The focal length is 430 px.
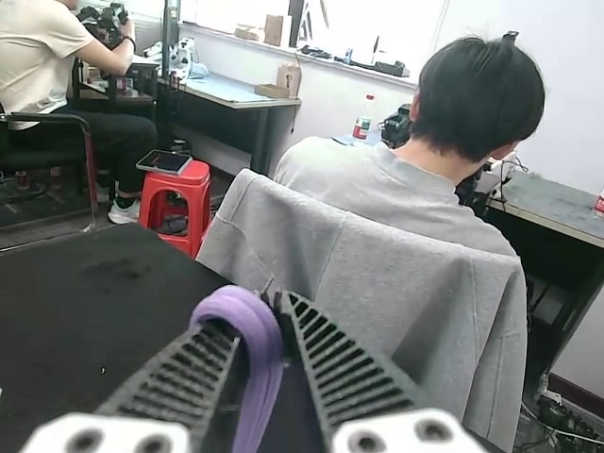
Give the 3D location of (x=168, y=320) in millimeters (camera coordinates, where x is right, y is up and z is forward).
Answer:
(-189, -144, 631)

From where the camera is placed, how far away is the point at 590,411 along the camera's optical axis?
173.4 cm

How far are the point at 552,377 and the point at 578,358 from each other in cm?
13.4

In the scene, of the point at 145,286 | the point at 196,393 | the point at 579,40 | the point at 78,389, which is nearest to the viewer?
the point at 196,393

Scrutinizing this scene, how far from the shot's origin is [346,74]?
245.2 centimetres

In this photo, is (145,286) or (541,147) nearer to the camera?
(145,286)

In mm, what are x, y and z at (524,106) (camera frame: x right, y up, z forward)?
(366, 187, 693)

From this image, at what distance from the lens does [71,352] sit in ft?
1.798

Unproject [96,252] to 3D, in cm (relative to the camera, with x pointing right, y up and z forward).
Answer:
(-35.1, -5.3, 75.5)

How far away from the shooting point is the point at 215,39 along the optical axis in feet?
9.654

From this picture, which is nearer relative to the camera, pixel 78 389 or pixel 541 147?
pixel 78 389

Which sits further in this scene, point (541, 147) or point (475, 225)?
point (541, 147)

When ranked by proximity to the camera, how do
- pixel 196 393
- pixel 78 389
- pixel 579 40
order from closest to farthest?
pixel 196 393, pixel 78 389, pixel 579 40

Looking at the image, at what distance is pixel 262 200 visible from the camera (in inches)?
28.79

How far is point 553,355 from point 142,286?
1794 mm

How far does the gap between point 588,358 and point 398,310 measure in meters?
1.532

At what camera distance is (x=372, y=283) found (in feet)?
2.218

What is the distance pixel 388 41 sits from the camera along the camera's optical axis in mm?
2315

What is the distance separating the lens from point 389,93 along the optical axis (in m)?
2.322

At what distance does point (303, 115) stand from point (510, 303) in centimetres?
220.3

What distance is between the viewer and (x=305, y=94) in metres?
2.646

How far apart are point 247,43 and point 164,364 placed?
2974 mm

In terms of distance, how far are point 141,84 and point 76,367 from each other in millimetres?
2124
